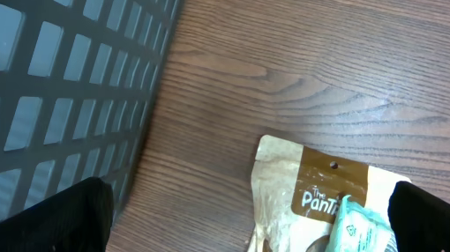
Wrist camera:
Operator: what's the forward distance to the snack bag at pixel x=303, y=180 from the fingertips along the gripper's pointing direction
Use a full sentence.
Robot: Along the gripper's pointing direction, the snack bag at pixel x=303, y=180 lies ahead of the fingertips by 14.0 cm.
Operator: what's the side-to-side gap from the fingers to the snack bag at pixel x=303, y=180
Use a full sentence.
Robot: The side offset from the fingertips to the snack bag at pixel x=303, y=180 works out to 5.5 cm to the right.
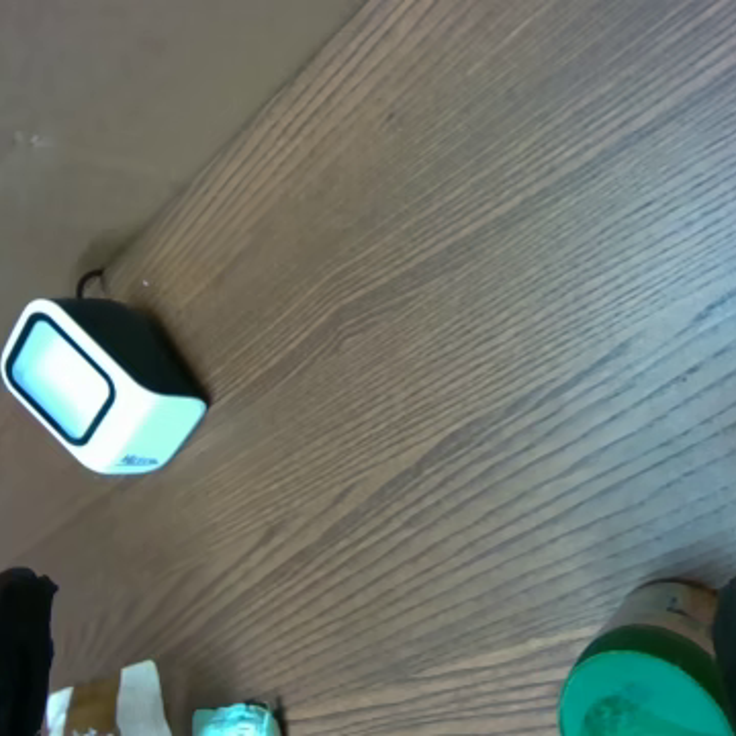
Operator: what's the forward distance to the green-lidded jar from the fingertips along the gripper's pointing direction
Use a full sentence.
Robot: Along the gripper's pointing direction, the green-lidded jar lies ahead of the fingertips by 10.1 cm.
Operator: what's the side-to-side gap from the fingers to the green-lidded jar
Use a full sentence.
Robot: The side offset from the fingertips to the green-lidded jar works out to 8.9 cm to the right.
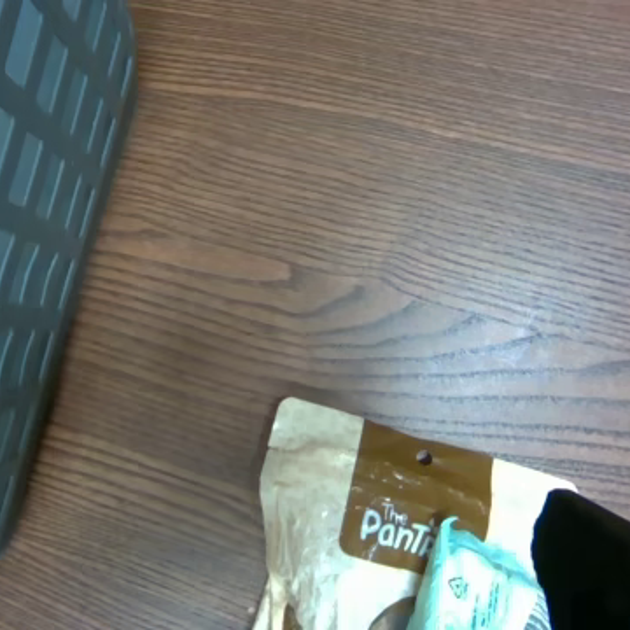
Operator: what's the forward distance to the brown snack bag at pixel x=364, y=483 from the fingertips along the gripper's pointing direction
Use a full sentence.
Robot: Along the gripper's pointing direction, the brown snack bag lies ahead of the fingertips by 13.7 cm.
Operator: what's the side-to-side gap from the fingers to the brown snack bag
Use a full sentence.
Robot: The side offset from the fingertips to the brown snack bag works out to 5.4 cm to the right.
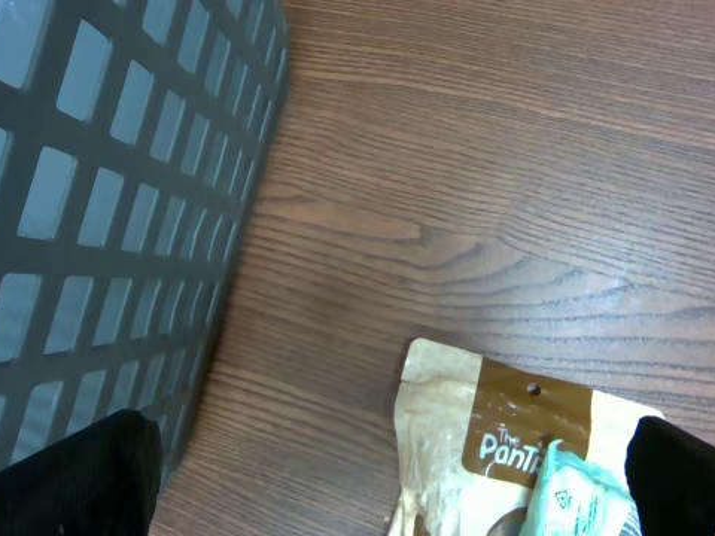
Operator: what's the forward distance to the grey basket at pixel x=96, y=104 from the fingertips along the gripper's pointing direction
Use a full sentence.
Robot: Along the gripper's pointing direction, the grey basket lies ahead of the fingertips by 7.9 cm.
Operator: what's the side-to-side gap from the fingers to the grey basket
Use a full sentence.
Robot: The side offset from the fingertips to the grey basket works out to 8.6 cm to the left.
